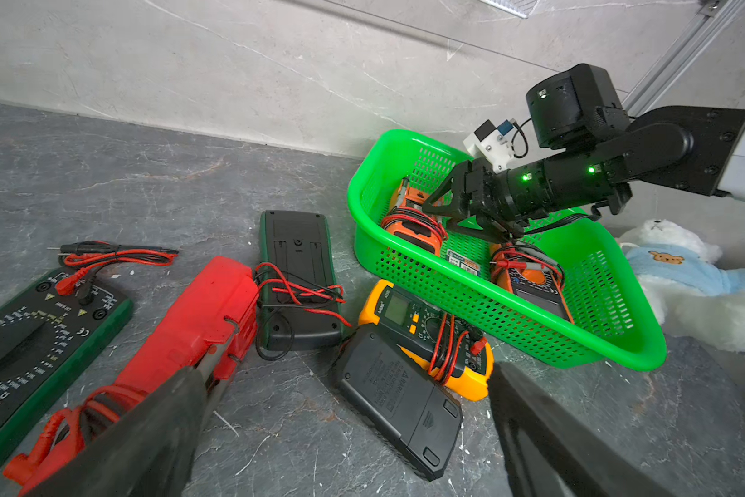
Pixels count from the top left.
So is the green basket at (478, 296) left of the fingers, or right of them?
Right
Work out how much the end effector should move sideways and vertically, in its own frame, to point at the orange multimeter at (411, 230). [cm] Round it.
Right 8 cm, down 11 cm
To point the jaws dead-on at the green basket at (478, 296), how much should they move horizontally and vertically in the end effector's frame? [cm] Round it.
Right 15 cm, down 14 cm
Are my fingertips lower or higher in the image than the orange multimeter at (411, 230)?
Lower
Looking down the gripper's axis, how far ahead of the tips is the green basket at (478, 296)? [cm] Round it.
20 cm
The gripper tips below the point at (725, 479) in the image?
No
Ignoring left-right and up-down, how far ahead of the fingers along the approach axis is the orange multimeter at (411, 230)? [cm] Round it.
28 cm
